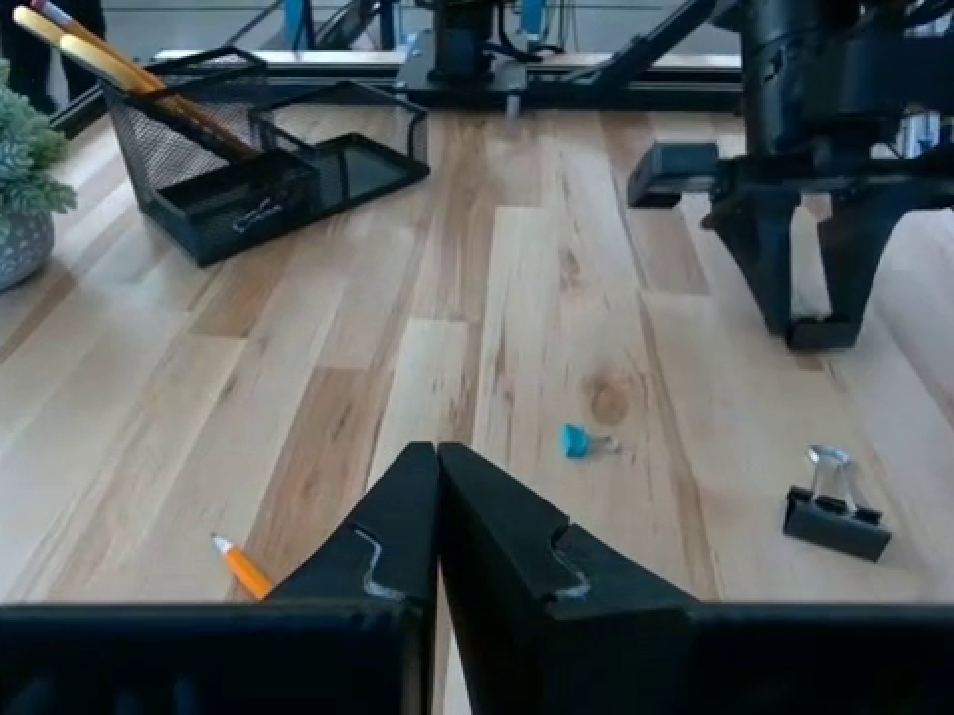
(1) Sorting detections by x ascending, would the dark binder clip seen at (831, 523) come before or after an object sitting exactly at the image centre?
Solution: after
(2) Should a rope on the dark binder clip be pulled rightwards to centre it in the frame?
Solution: no
